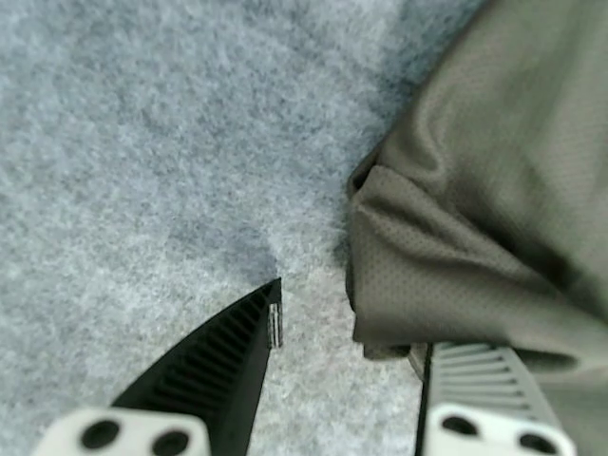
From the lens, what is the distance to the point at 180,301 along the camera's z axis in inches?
5.01

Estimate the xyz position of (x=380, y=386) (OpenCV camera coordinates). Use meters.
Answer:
(0.025, 0.050, 0.136)

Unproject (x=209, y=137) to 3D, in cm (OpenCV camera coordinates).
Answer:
(-2.4, -2.3, 10.9)

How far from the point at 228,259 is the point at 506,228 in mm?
75

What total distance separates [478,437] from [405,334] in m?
0.037

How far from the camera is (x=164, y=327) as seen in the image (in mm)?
131

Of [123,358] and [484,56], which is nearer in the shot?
[484,56]

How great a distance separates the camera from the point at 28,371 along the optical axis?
13.8 cm

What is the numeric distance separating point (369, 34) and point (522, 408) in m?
0.084

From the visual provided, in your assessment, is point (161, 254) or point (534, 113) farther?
point (161, 254)

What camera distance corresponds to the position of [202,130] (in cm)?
10.8

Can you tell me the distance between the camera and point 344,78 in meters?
0.103

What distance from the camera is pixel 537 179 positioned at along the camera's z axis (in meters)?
0.104

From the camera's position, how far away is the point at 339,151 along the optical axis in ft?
0.360

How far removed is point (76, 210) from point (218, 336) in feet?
0.177

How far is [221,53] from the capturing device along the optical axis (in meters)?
0.102

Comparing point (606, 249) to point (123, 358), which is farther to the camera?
point (123, 358)
